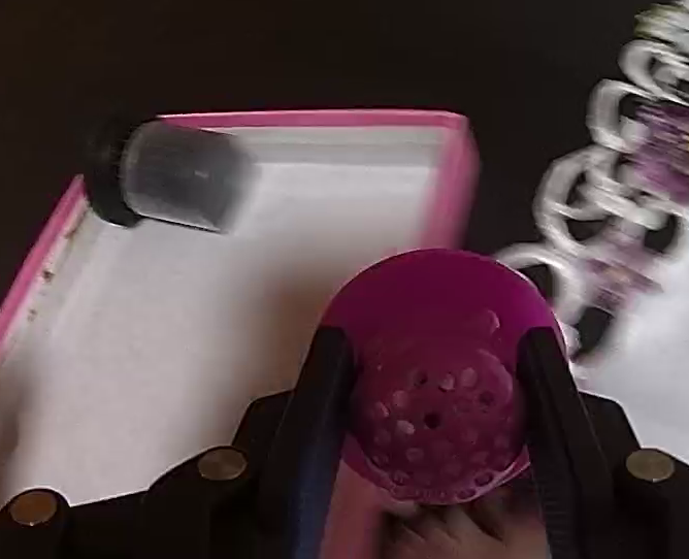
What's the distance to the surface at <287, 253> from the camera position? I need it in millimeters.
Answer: 264 mm
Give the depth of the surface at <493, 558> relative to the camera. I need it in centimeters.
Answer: 18 cm
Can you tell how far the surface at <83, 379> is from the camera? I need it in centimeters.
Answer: 27 cm
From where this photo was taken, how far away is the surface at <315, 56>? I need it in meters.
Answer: 0.33 m
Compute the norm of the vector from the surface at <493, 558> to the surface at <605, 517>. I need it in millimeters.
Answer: 119 mm
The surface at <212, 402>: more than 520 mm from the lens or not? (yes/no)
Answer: no
